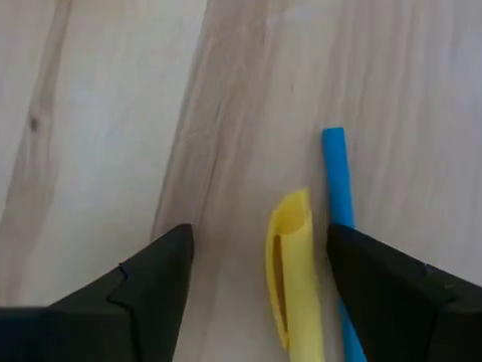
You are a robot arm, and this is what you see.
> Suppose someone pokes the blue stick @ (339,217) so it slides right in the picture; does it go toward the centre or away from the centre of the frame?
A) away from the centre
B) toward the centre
A
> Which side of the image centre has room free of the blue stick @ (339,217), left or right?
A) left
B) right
A
